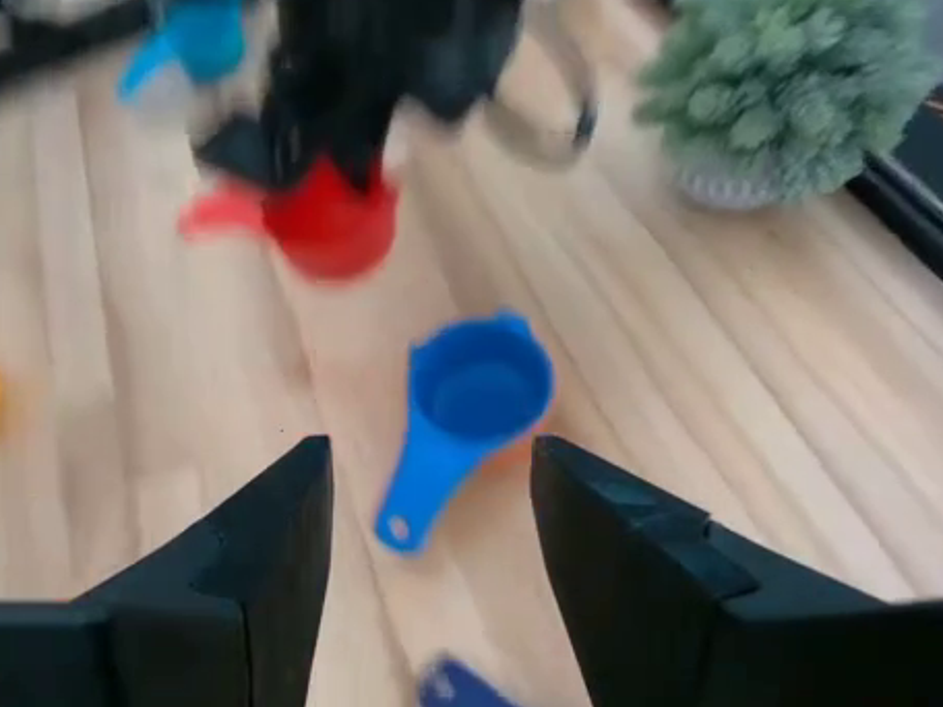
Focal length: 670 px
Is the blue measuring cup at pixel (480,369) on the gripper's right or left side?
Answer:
Right
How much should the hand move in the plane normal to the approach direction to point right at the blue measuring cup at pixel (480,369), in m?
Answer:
0.05 m right, then 0.10 m down
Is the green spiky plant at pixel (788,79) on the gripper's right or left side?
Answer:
Right
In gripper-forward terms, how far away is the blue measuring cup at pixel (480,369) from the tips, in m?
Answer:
~0.29 m
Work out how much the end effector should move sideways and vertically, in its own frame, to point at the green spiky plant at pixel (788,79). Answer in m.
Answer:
0.22 m right, then 0.07 m up
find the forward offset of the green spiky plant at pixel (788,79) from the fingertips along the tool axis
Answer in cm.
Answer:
~30 cm
